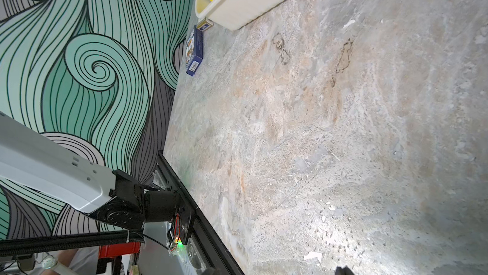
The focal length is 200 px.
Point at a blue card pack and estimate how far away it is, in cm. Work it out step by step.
Location: (195, 52)
Opposite edges: (193, 75), (195, 25)
Span in pixels = √((195 − 193)² + (75 − 25)²) = 50 px
Real span ≈ 11.0 cm
Depth = focal length × real span / span in pixels = 200 × 11.0 / 50 = 44.0 cm
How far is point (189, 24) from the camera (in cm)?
59.5
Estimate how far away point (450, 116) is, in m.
0.122
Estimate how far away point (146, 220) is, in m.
0.400
